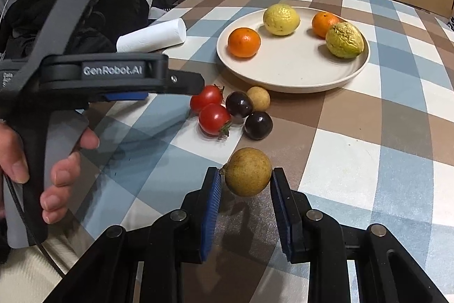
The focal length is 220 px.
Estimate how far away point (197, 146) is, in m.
0.206
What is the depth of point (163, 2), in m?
1.692
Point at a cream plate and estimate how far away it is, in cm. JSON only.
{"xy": [297, 62], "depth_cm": 25.6}
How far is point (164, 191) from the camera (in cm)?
17.9
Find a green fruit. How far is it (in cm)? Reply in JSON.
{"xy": [344, 39], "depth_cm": 22.0}
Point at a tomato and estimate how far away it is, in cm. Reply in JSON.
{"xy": [214, 118], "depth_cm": 19.1}
